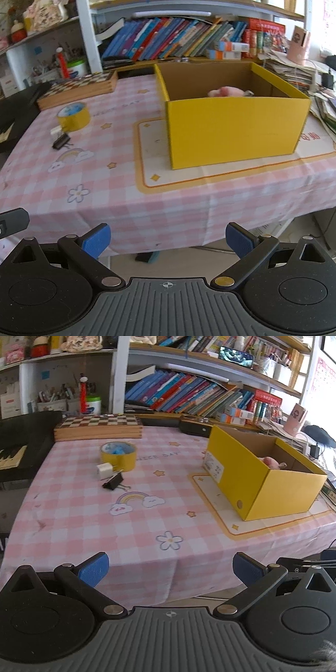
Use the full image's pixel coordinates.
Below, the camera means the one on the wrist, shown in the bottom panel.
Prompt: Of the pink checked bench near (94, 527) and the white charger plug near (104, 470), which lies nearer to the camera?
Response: The pink checked bench

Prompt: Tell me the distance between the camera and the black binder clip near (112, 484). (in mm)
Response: Roughly 365 millimetres

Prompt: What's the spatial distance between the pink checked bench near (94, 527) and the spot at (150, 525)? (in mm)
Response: Roughly 90 millimetres

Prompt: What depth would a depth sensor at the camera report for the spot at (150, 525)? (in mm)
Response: Roughly 312 millimetres

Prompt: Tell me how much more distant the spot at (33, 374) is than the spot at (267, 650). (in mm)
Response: Roughly 526 millimetres

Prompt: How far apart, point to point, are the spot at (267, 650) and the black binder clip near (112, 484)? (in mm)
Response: Roughly 363 millimetres

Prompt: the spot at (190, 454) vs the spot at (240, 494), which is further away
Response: The spot at (190, 454)

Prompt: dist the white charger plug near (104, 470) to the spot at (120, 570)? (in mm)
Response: Roughly 215 millimetres

